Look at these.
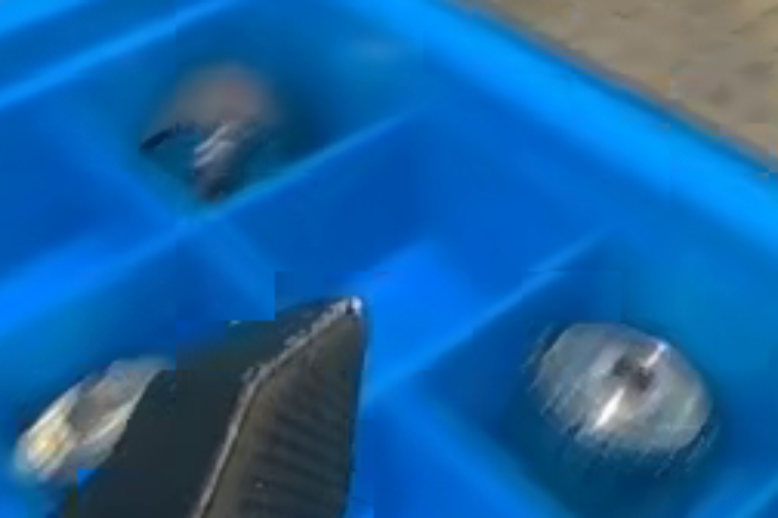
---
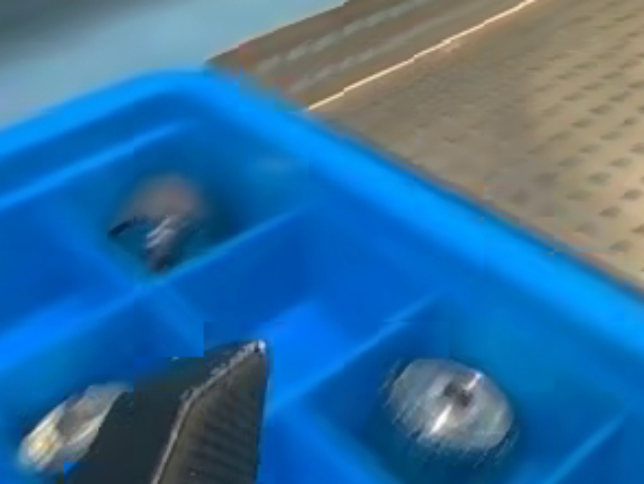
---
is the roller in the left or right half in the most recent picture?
Right.
